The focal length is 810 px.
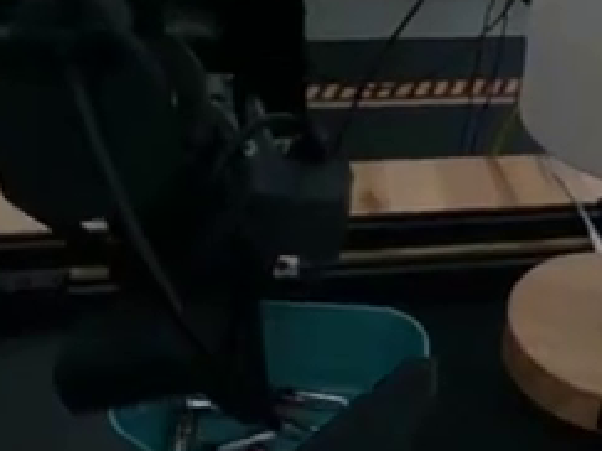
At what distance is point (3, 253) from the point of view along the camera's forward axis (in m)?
0.594

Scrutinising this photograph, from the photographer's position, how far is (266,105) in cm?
85.4

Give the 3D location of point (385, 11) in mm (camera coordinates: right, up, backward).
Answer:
(334, 827, -3132)

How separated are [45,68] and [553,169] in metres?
0.506

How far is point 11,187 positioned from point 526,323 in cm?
30.9

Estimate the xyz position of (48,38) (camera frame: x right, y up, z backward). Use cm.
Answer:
(-7.4, 5.6, -26.4)

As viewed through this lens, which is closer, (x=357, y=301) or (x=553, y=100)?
(x=553, y=100)

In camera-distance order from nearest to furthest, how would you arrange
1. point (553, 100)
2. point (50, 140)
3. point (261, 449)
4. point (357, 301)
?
point (50, 140) < point (553, 100) < point (261, 449) < point (357, 301)

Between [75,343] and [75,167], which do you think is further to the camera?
[75,343]

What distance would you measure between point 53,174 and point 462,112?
2.258 metres

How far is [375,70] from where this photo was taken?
265.4cm

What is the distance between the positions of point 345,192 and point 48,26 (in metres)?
0.142

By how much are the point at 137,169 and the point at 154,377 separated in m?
0.083

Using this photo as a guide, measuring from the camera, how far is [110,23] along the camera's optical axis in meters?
0.269

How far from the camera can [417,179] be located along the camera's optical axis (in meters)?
0.679

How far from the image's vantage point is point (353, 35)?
293.7 centimetres

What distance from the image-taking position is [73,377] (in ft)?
1.063

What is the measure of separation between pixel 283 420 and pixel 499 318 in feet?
0.542

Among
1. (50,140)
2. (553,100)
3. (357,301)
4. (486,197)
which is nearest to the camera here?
(50,140)

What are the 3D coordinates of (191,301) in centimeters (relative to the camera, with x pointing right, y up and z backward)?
(-4.1, -3.0, -32.6)

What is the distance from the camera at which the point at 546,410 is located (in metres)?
0.458

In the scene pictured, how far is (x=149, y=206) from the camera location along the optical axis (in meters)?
0.294

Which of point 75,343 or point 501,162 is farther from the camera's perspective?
point 501,162
